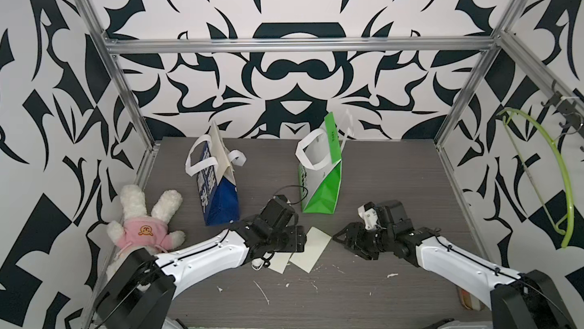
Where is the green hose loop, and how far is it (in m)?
(557, 228), 0.710 m
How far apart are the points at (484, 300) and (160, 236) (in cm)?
79.1
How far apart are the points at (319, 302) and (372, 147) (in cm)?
64.9
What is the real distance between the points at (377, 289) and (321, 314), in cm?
17.5
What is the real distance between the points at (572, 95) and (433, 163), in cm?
50.1
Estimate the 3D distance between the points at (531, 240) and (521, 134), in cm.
29.6
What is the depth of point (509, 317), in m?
0.432
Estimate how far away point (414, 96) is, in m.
1.125
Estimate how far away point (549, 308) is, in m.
0.438
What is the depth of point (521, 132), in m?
0.858
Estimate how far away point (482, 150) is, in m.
1.020
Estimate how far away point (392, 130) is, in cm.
123.6
